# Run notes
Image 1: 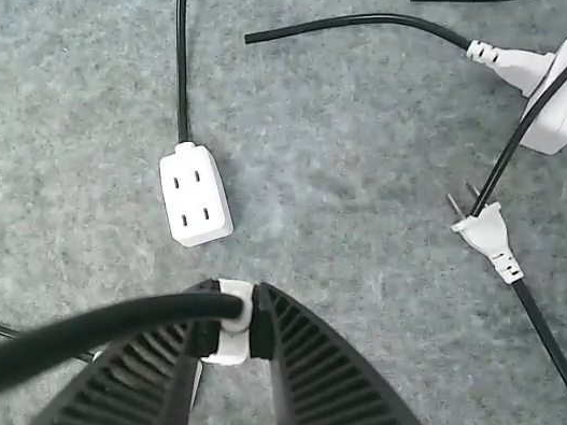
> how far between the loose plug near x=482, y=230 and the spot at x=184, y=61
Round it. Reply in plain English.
Straight-line distance, the loose plug near x=482, y=230 to the spot at x=184, y=61: 19 cm.
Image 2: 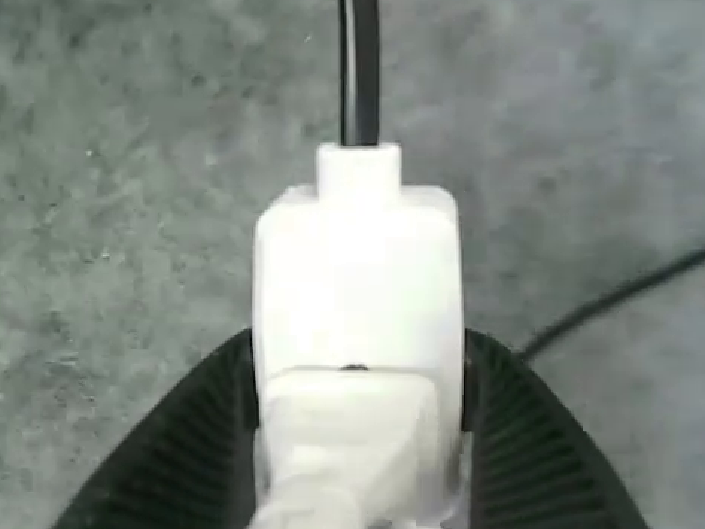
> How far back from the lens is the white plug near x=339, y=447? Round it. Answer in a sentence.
From the lens, the white plug near x=339, y=447 is about 10 cm away.
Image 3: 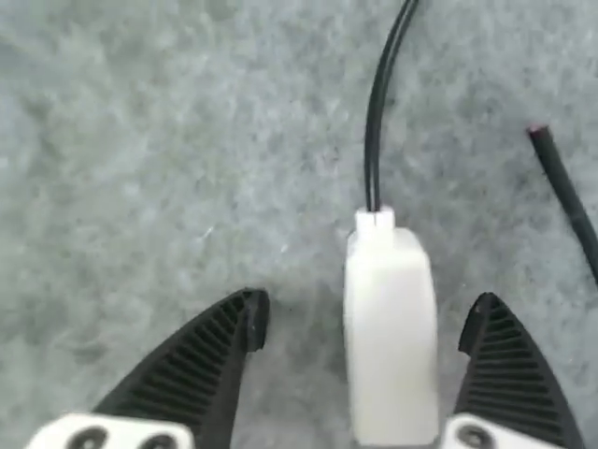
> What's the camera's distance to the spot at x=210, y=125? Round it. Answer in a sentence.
The spot at x=210, y=125 has a depth from the camera of 12 cm.
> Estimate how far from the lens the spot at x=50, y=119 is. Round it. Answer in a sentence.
Relative to the camera, the spot at x=50, y=119 sits at a depth of 11 cm.
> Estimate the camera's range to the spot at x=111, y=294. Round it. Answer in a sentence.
The z-distance from the camera to the spot at x=111, y=294 is 12 cm.
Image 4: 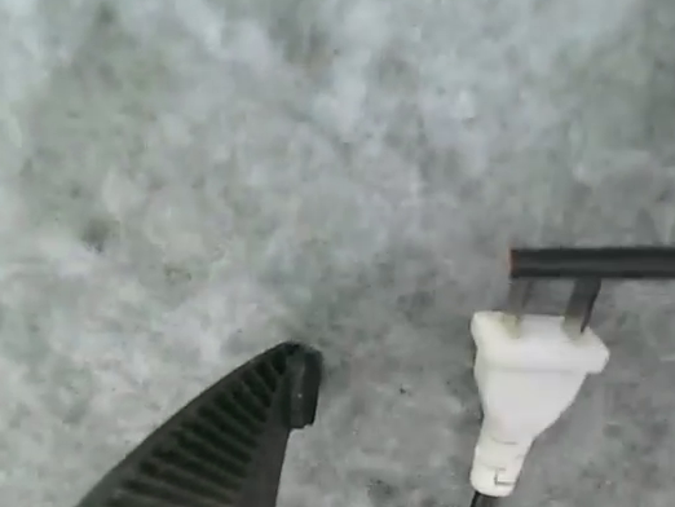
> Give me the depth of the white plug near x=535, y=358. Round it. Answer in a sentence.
The distance between the lens and the white plug near x=535, y=358 is 11 cm.
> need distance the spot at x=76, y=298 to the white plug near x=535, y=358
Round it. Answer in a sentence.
Going straight from the spot at x=76, y=298 to the white plug near x=535, y=358 covers 9 cm.
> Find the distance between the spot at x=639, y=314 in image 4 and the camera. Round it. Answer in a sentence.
The camera sees the spot at x=639, y=314 in image 4 at a depth of 12 cm.
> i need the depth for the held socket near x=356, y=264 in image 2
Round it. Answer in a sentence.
Seen from the camera, the held socket near x=356, y=264 in image 2 lies at a depth of 11 cm.
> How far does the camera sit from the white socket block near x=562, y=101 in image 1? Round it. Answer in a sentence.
The white socket block near x=562, y=101 in image 1 lies at roughly 23 cm from the camera.
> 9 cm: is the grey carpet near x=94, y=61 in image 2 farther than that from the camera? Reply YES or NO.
YES
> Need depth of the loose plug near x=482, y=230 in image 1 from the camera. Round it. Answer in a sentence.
The loose plug near x=482, y=230 in image 1 has a depth from the camera of 24 cm.
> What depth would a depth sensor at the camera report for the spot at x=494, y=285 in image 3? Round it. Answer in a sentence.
From where the picture was taken, the spot at x=494, y=285 in image 3 is about 15 cm away.
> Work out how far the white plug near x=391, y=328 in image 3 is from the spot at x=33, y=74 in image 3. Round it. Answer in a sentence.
The vector from the white plug near x=391, y=328 in image 3 to the spot at x=33, y=74 in image 3 has a length of 11 cm.
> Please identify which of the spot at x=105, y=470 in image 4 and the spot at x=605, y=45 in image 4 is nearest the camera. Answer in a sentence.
In the depth comparison of the spot at x=105, y=470 in image 4 and the spot at x=605, y=45 in image 4, the closer one is the spot at x=605, y=45 in image 4.
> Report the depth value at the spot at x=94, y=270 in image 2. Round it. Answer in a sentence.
The spot at x=94, y=270 in image 2 has a depth from the camera of 18 cm.
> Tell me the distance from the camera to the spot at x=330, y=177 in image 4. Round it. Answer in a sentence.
The image puts the spot at x=330, y=177 in image 4 at a depth of 11 cm.
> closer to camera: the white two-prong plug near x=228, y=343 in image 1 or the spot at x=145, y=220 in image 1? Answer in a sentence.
The white two-prong plug near x=228, y=343 in image 1 and the spot at x=145, y=220 in image 1 differ in depth, and the closer of them is the white two-prong plug near x=228, y=343 in image 1.
